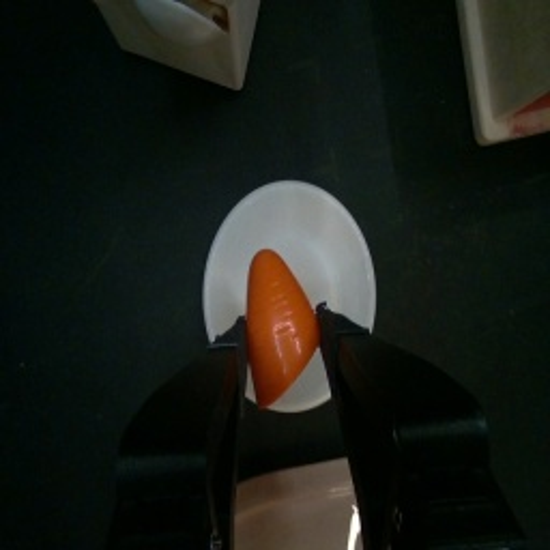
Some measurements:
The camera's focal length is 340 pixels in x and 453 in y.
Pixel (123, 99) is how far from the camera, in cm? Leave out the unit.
24.3

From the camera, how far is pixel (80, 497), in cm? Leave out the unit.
23.8

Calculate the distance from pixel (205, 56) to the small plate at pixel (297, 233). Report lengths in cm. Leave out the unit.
10.8

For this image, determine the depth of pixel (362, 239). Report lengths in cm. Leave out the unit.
23.6

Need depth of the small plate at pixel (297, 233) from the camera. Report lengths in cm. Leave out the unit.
24.1

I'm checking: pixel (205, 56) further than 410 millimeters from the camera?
Nope.

